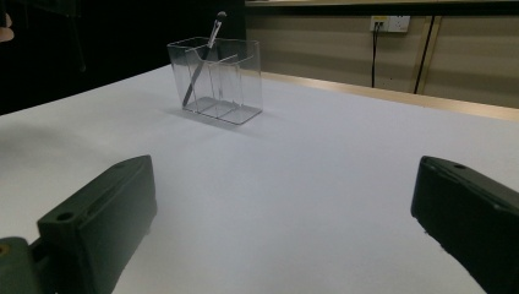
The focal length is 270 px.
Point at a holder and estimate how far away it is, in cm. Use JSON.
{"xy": [217, 71], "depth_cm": 34.2}
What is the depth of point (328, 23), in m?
1.42
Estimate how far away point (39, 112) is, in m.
0.47
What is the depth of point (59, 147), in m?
0.35
